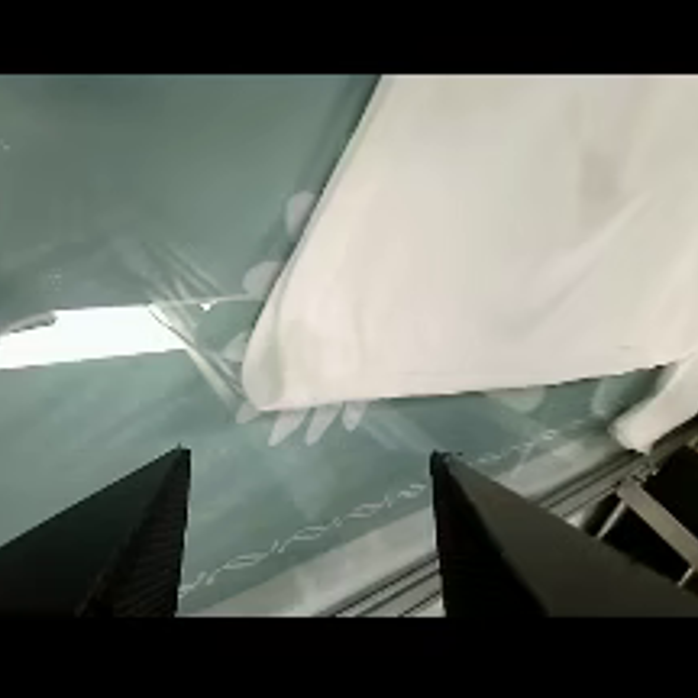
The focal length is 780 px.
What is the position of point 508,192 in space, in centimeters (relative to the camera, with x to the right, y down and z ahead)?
(5.6, -5.5, 27.6)

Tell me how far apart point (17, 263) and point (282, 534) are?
17.0 centimetres

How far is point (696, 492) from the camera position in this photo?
26.91 inches

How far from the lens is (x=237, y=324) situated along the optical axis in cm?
21.6

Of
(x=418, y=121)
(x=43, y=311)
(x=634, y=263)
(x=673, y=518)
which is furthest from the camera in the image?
(x=673, y=518)

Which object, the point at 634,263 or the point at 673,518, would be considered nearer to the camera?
the point at 634,263

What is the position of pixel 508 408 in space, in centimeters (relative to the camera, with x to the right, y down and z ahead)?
(7.9, 3.0, 38.9)

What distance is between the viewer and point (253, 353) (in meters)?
0.227

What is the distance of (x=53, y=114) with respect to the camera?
0.148 metres

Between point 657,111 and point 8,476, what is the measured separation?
27.9 cm

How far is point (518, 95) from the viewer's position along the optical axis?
24.9cm

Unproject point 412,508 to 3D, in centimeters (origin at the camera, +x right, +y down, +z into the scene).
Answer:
(3.0, 7.6, 37.1)

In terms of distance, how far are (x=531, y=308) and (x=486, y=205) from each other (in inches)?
3.33

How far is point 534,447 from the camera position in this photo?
449mm

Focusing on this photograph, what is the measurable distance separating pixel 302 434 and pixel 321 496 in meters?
0.043

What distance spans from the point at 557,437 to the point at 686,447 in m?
0.314

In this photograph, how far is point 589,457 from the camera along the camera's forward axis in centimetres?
54.0

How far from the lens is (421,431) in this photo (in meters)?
0.334

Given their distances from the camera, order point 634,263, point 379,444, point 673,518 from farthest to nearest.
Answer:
point 673,518 → point 634,263 → point 379,444

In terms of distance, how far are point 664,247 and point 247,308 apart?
0.918 feet

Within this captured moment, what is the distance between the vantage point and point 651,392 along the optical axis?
560 millimetres
